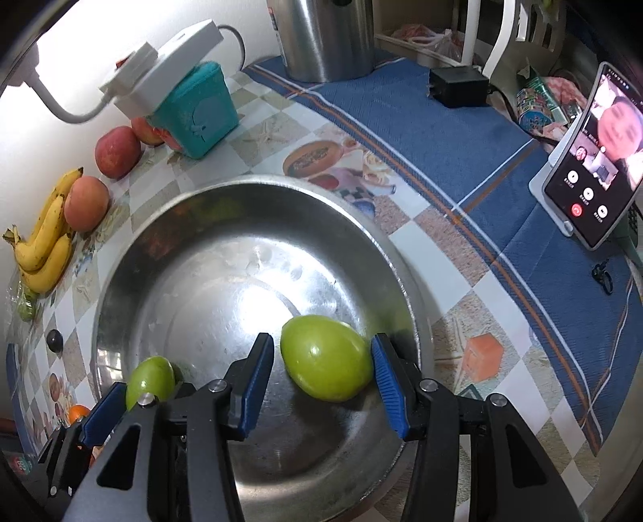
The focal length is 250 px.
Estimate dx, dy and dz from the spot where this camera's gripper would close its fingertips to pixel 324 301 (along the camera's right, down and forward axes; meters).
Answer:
(0.001, -0.021, 0.021)

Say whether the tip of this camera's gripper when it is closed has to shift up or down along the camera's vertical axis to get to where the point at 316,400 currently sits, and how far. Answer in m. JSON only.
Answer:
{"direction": "down", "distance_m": 0.037}

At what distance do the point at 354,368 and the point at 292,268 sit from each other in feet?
0.260

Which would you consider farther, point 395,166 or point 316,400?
point 395,166

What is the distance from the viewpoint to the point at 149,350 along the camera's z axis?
0.508 ft

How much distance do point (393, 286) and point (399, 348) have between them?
0.104 feet

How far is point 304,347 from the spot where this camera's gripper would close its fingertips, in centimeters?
2.0

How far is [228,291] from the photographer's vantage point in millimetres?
162

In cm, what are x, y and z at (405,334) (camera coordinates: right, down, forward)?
(4.1, 2.8, 11.3)

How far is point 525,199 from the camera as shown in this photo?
0.153 meters

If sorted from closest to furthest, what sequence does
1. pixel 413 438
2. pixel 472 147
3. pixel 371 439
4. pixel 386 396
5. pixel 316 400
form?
pixel 413 438 → pixel 386 396 → pixel 371 439 → pixel 316 400 → pixel 472 147

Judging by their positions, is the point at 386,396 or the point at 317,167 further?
the point at 317,167

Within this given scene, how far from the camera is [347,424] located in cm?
12.4

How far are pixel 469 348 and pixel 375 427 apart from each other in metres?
0.073

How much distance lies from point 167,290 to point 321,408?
143 millimetres

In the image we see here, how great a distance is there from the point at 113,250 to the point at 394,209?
0.903 ft

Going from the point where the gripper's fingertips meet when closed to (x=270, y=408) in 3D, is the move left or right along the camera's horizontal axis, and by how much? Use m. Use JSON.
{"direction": "left", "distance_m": 0.031}

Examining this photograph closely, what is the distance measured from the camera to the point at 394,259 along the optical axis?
11.8 cm

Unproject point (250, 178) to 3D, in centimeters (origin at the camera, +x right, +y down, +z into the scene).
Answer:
(-4.6, -6.5, 14.9)

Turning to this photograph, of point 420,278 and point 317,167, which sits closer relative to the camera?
point 420,278

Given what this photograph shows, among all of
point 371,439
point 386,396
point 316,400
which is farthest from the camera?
point 316,400

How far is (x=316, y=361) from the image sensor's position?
107mm

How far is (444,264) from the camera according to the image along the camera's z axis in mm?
146

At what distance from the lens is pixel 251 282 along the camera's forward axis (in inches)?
6.36

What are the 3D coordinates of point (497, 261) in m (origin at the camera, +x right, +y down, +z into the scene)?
(0.124, -0.010, 0.141)

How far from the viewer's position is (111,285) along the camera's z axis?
145 millimetres

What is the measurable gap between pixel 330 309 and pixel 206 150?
20.7 centimetres
